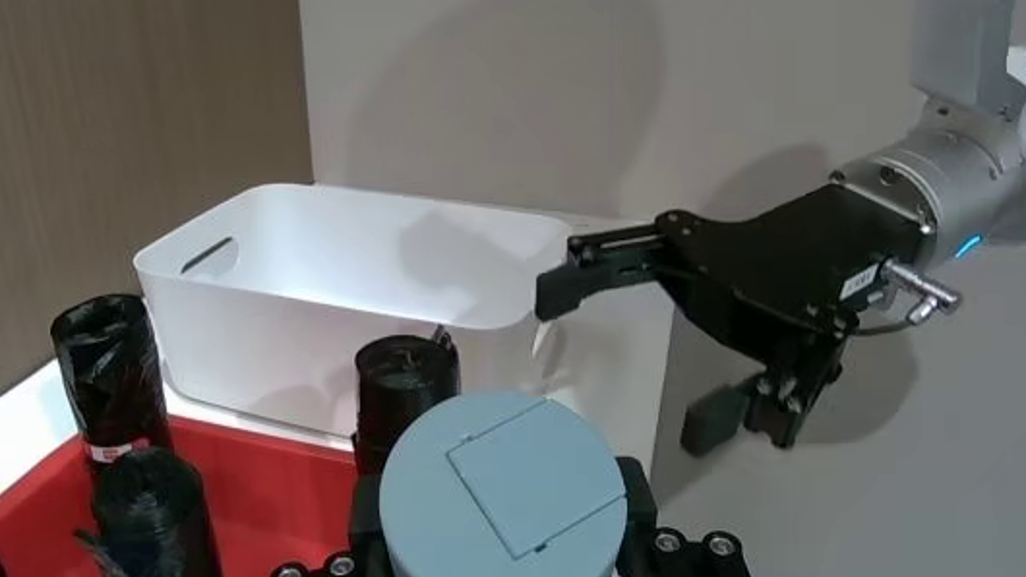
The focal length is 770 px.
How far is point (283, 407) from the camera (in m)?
0.55
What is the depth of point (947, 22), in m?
0.28
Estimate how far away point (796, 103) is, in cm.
83.4
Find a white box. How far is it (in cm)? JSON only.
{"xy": [285, 277], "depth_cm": 71.8}
